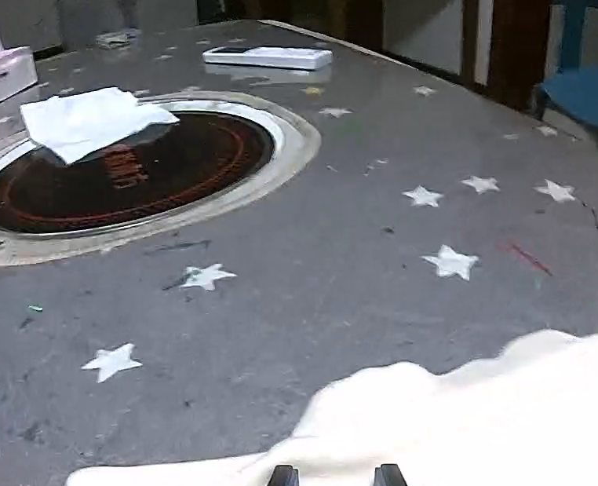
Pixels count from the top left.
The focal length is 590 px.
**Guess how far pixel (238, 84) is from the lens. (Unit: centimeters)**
around 60.0 cm

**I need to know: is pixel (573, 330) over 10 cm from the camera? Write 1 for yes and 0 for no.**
1

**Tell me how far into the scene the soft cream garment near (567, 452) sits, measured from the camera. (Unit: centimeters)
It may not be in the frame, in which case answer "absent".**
around 16.5 cm

